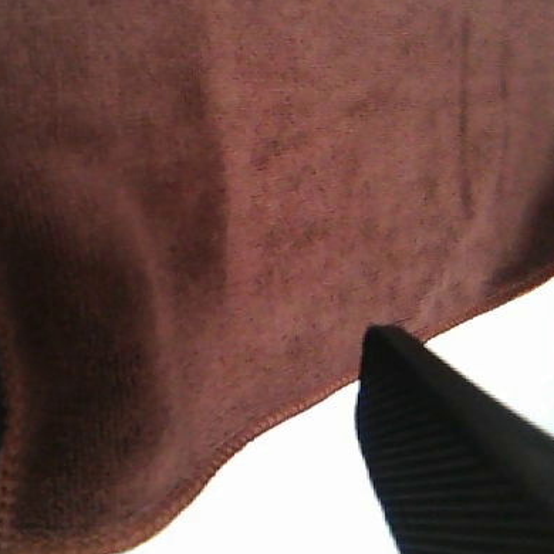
Distance from the claw tips to the towel at pixel 263,128 is estimated at 7.0 centimetres.
